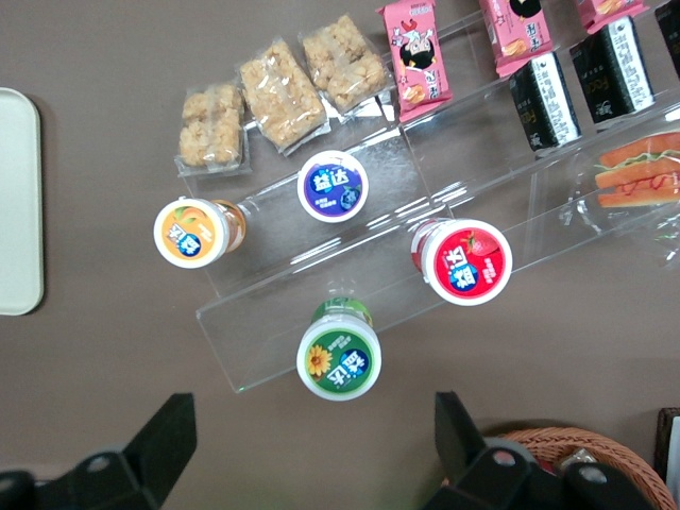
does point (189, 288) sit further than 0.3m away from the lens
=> Yes.
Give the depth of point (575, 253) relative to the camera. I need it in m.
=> 0.489m.
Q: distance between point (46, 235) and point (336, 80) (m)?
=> 0.394m.
